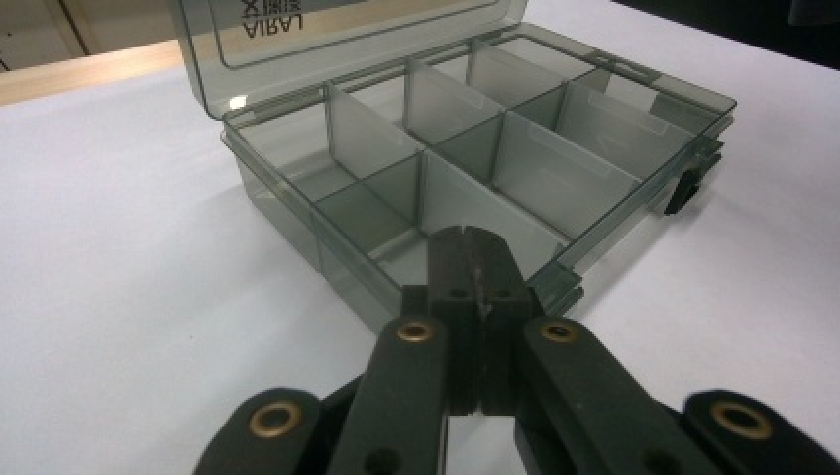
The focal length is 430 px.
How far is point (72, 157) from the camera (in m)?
0.205
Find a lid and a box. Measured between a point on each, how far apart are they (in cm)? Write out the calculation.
Lid: at (264, 46), depth ≈ 15.6 cm
Box: at (420, 115), depth ≈ 22.2 cm
Difference in the image plane ≈ 5.7 cm
Depth difference = 22.2 − 15.6 = 6.6 cm
Total distance = √(difference in the image plane² + depth difference²) = √(5.7² + 6.6²) = 8.7 cm
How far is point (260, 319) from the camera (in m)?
0.150
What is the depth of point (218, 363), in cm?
13.8
